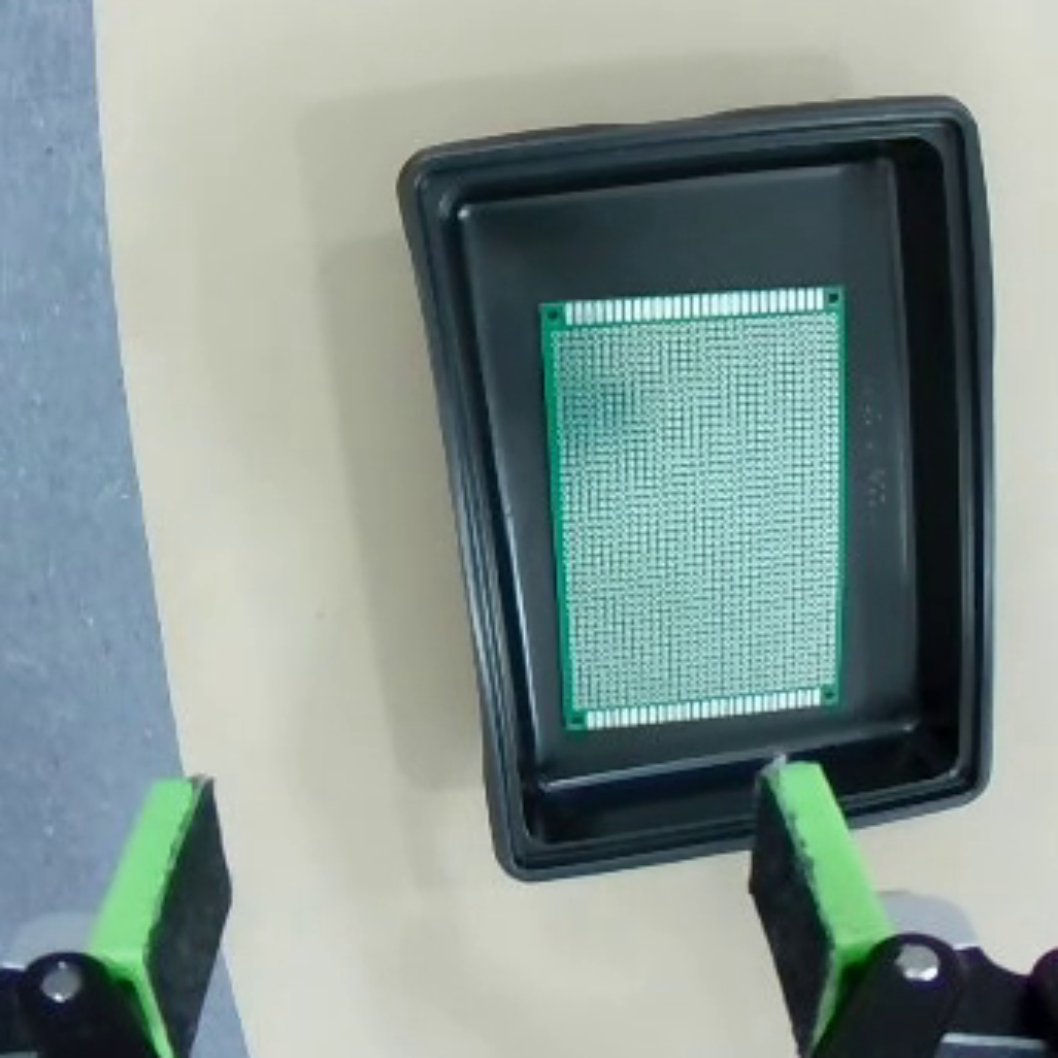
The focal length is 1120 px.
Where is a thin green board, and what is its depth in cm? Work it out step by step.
Location: (691, 403)
Edge pixels: (555, 516), (842, 499)
Size in pixels = sqrt((842 - 555)^2 + (516 - 499)^2) = 288 px
Physical size: about 7.8 cm
Depth = focal length * physical size / size in pixels = 1120 * 7.8 / 288 = 30.3 cm
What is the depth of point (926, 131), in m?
0.242
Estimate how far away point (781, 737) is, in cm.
31.0
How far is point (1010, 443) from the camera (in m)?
0.292
